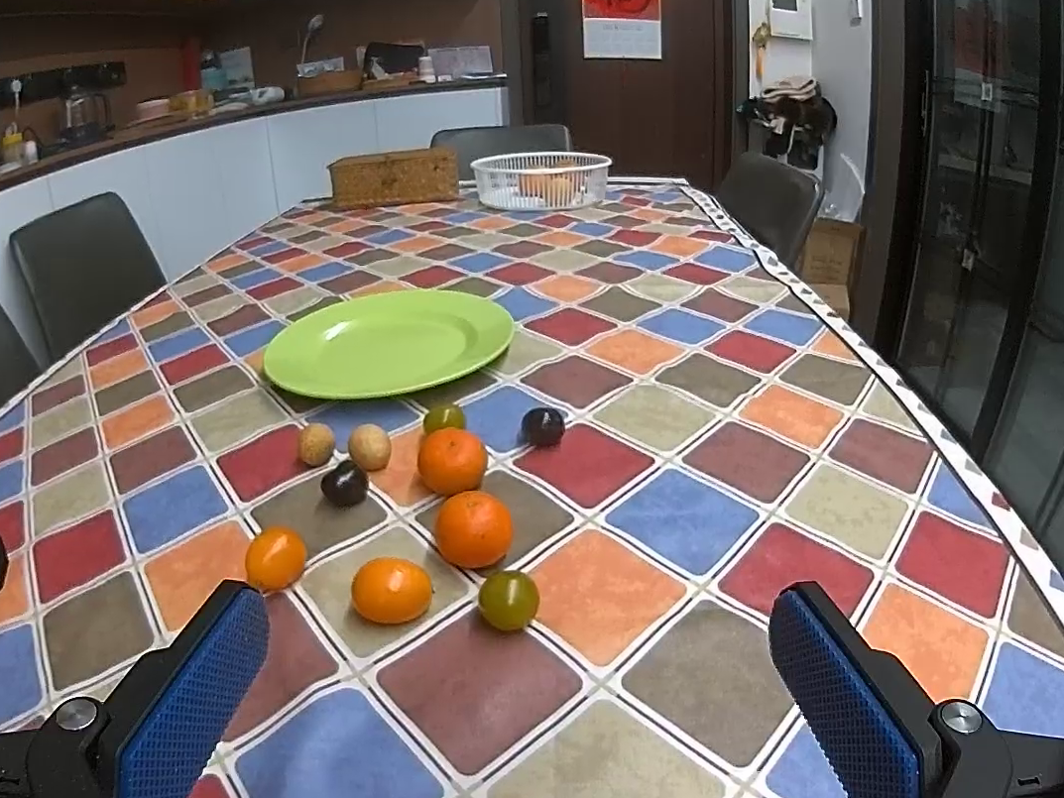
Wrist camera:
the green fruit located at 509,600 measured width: 2.8 cm
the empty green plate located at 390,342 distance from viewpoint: 54.5 cm
